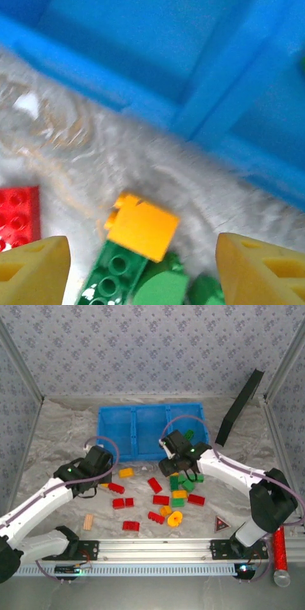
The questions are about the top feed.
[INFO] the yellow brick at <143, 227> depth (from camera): 6.3 inches.
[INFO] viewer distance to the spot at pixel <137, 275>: 6.5 inches.
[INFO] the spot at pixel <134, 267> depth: 6.6 inches.
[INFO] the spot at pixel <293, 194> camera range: 6.1 inches.
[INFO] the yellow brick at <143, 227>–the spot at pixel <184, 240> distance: 2.0 inches.
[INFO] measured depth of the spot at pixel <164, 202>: 7.6 inches.
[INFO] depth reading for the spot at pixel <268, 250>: 3.0 inches.
